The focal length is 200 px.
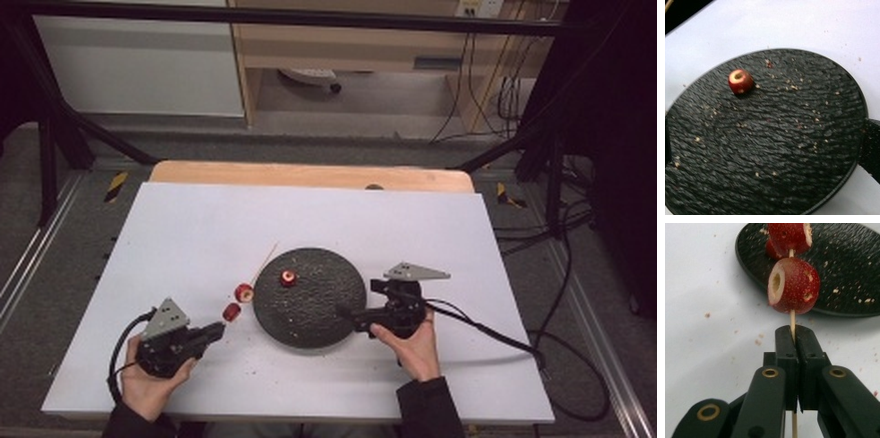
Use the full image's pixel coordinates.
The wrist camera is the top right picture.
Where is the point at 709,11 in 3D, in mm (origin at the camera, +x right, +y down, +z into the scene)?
(-171, -262, 507)

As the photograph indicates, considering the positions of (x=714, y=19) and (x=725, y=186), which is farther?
(x=714, y=19)

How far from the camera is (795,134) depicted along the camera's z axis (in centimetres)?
17.7

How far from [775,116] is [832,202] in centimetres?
8.7

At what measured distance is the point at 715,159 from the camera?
0.586 feet

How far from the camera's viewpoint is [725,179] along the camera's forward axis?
16.1 cm

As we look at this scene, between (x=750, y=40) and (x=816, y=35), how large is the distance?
0.358 feet

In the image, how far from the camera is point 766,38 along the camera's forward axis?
12.58 inches

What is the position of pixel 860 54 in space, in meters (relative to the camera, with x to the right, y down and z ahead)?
(0.100, -0.061, 0.238)

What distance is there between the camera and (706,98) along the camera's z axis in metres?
0.24

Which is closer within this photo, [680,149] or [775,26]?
[680,149]

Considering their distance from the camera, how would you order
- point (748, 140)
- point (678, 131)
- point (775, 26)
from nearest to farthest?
point (748, 140), point (678, 131), point (775, 26)

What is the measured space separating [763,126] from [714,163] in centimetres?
5.9

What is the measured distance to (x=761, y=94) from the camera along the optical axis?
22.2cm

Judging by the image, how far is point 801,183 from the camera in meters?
0.14

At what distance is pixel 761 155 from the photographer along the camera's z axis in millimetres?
172

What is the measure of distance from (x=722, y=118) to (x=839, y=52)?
0.16 meters
